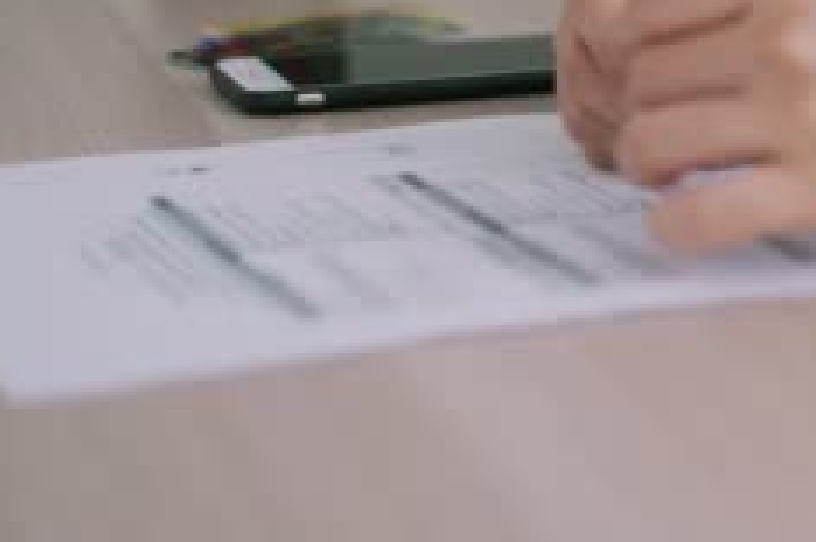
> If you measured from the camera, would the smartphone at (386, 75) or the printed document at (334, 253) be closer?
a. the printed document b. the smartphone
a. the printed document
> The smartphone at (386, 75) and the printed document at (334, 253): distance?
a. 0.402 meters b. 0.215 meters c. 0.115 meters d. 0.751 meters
b. 0.215 meters
